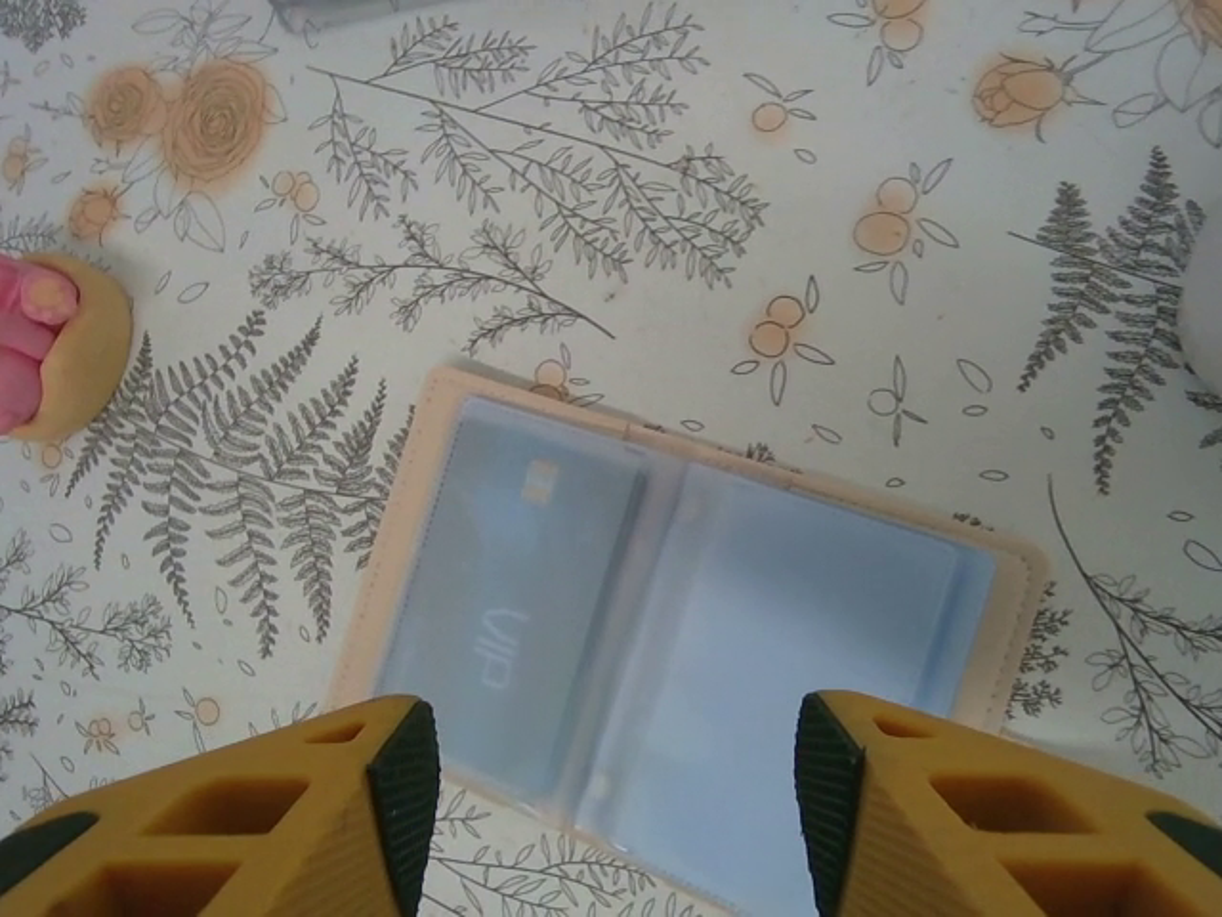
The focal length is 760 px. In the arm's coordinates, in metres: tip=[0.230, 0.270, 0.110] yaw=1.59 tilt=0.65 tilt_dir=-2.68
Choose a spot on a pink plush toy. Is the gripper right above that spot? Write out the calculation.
Pink plush toy: at (41, 297)
Going straight down, the gripper lands at: (733, 644)
Gap right in the picture ~ -0.199 m
Gap up in the picture ~ 0.097 m
Picture right, in the arm's axes = (cos(yaw), sin(yaw)) = (cos(1.59), sin(1.59)) = (-0.019, 1.000)
Picture up, in the arm's axes = (-sin(yaw), cos(yaw)) = (-1.000, -0.019)
Move = gap right * picture right + gap up * picture up = -0.199 * (-0.019, 1.000) + 0.097 * (-1.000, -0.019) = (-0.093, -0.201) m
New position = tip + move = (0.230, 0.270) + (-0.093, -0.201) = (0.137, 0.069) m
Distance to move = sqrt((-0.093)**2 + (-0.201)**2) = 0.221 m
Lined up (within 0.02 m)? 0.221 >= 0.02, so no
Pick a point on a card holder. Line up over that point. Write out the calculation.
Card holder: at (613, 600)
Going straight down, the gripper lands at: (733, 644)
Gap right in the picture ~ -0.030 m
Gap up in the picture ~ 0.010 m
Picture right, in the arm's axes = (cos(yaw), sin(yaw)) = (cos(1.59), sin(1.59)) = (-0.019, 1.000)
Picture up, in the arm's axes = (-sin(yaw), cos(yaw)) = (-1.000, -0.019)
Move = gap right * picture right + gap up * picture up = -0.030 * (-0.019, 1.000) + 0.010 * (-1.000, -0.019) = (-0.009, -0.030) m
New position = tip + move = (0.230, 0.270) + (-0.009, -0.030) = (0.221, 0.240) m
Distance to move = sqrt((-0.009)**2 + (-0.030)**2) = 0.031 m
Already lined up (within 0.02 m)? 0.031 >= 0.02, so no
